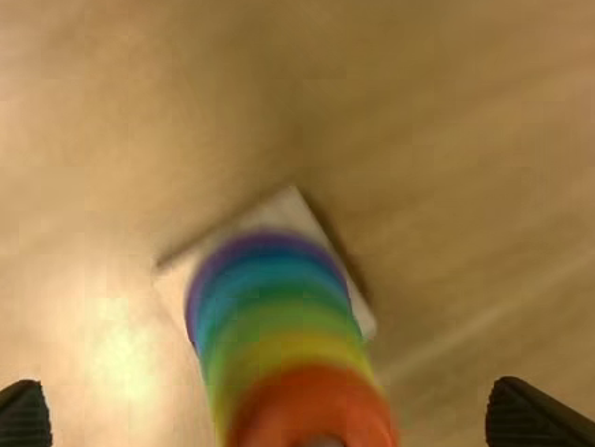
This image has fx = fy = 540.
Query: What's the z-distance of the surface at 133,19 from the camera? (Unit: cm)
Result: Somewhere near 25.1 cm.
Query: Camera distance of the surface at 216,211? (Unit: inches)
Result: Looks like 10.7 in.
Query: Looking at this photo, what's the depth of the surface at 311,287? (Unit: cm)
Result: It's about 19.3 cm away.
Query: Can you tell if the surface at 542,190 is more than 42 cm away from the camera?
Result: nope
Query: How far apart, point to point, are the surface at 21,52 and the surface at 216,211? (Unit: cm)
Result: My estimate is 11.9 cm.
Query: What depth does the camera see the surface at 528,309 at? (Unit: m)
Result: Maybe 0.308 m.
